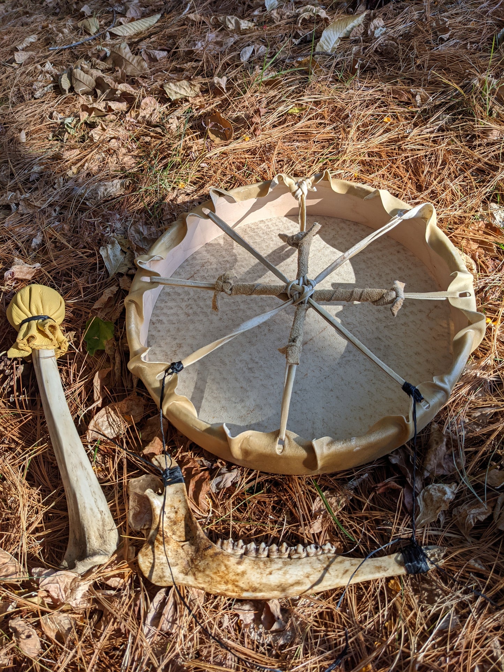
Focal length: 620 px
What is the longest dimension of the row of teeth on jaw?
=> 84 mm
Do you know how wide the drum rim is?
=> 259 mm
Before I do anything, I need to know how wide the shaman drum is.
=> 294 mm
